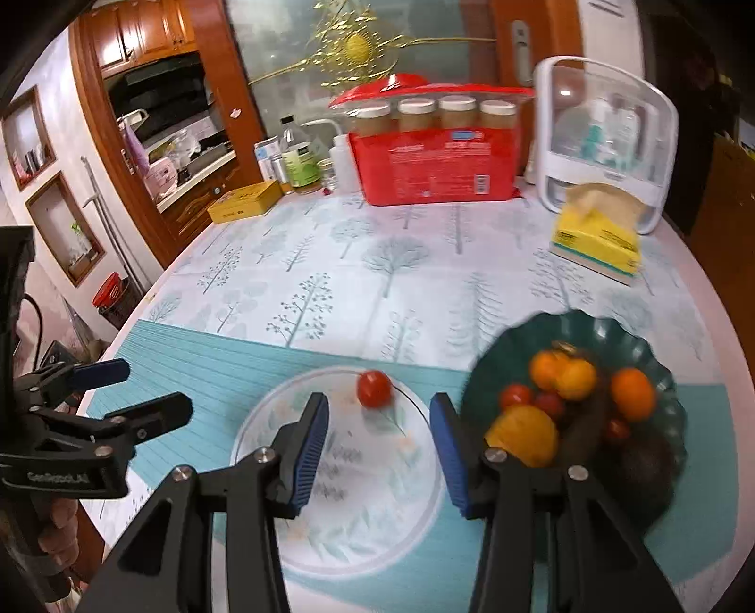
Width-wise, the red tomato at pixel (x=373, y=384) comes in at 3.0 centimetres.
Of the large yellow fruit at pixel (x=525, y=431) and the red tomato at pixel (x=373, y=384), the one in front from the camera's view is the large yellow fruit.
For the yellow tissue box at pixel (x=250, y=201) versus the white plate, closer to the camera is the white plate.
